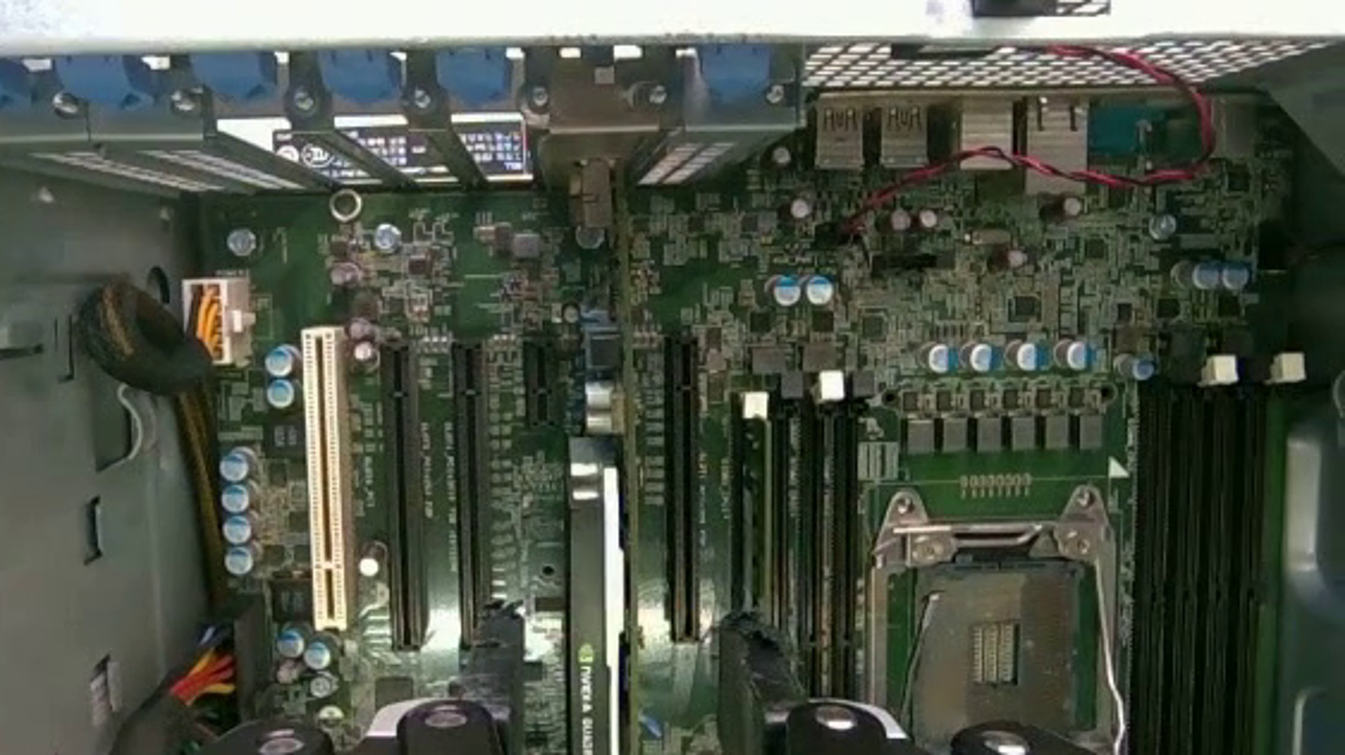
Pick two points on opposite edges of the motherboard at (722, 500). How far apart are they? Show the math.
True size ~ 28.3 cm
Opposite edges: (226, 538), (1176, 466)
Size in the image = sqrt((1176 - 226)**2 + (538 - 466)**2) = 953 px
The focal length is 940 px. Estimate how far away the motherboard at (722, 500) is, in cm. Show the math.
Distance = focal length * true size / size in the image = 940 * 28.3 / 953 = 27.9 cm
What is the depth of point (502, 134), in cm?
18.2
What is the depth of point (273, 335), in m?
0.271
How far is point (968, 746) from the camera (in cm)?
9.9
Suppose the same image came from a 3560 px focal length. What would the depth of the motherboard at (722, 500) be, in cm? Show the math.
Distance = focal length * true size / size in the image = 3560 * 28.3 / 953 = 105.7 cm
